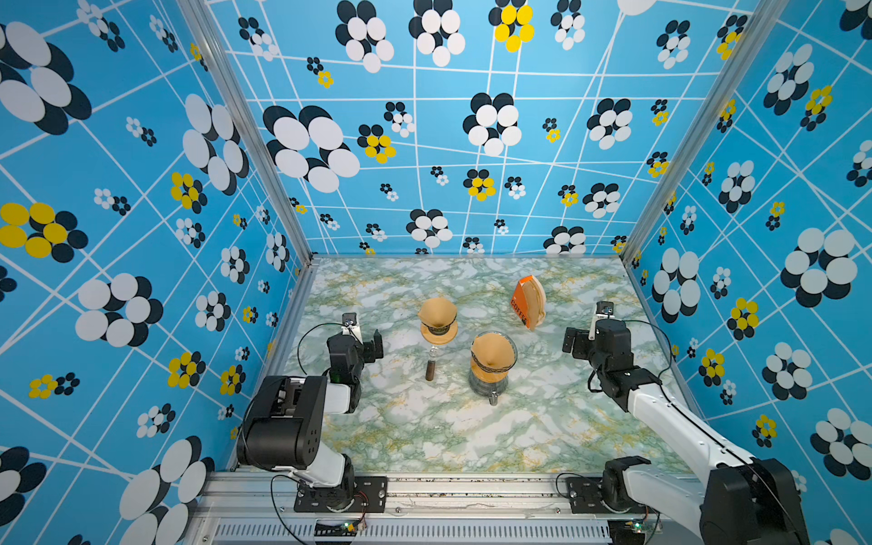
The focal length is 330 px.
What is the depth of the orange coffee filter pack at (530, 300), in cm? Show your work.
Physical size ≈ 14.6 cm
Edges: (519, 279), (541, 322)
Size in pixels = sqrt((541 - 519)^2 + (322 - 279)^2) = 48 px
Depth = focal length * physical size / size in pixels = 330 * 14.6 / 48 = 100.4 cm
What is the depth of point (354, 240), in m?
1.23
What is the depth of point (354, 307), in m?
1.10
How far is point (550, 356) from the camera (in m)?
0.97
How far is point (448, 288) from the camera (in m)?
1.14
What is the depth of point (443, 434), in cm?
84.0
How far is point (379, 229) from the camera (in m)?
1.19
